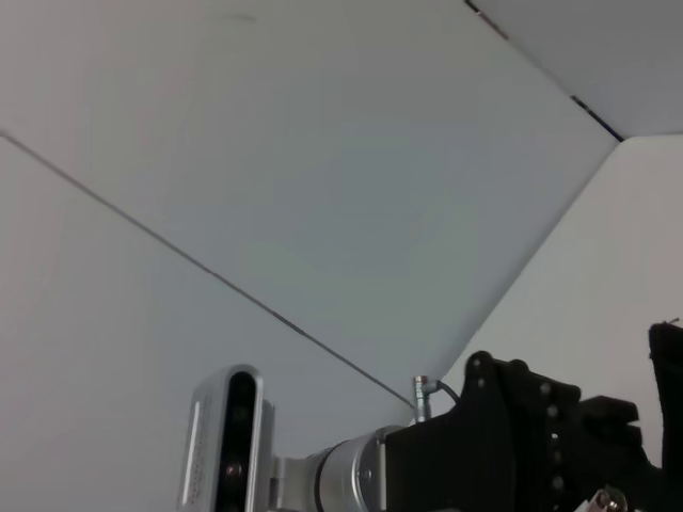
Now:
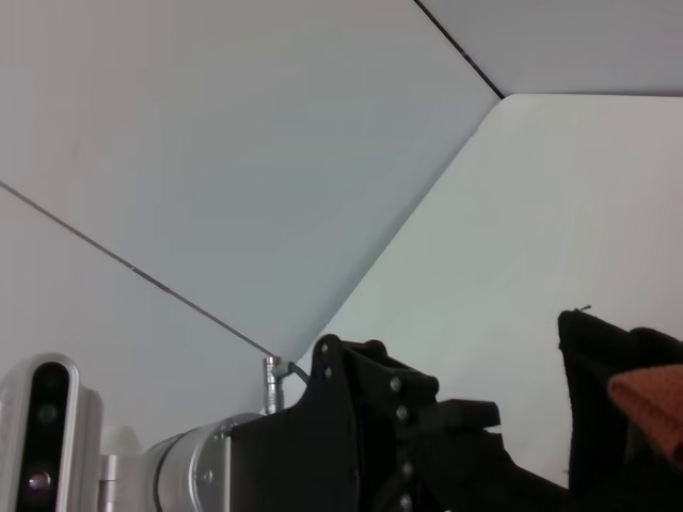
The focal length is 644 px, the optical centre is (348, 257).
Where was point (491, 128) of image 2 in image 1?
[611, 171]
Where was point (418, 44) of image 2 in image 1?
[532, 97]
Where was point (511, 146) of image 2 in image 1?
[632, 187]
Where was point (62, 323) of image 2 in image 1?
[216, 365]
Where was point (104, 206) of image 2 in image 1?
[250, 260]
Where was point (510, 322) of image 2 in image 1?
[634, 361]
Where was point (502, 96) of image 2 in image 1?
[621, 139]
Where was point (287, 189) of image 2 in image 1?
[410, 239]
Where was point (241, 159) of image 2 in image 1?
[367, 214]
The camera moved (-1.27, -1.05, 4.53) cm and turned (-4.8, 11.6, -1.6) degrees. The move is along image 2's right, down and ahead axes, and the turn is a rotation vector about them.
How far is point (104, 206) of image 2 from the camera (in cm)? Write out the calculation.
Same point in image 1: (250, 260)
Lens distortion: small
Corrected for the turn = (250, 260) rotated by (4.8, -11.6, 1.6) degrees = (110, 200)
Shift in x = 110 - 104 = 6 px, too small to triangulate
Estimated depth: about 61.7 cm
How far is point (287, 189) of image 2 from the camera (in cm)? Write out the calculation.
Same point in image 1: (410, 239)
Lens distortion: small
Corrected for the turn = (410, 239) rotated by (4.8, -11.6, 1.6) degrees = (280, 184)
Shift in x = 280 - 287 = -7 px, too small to triangulate
Estimated depth: about 68.8 cm
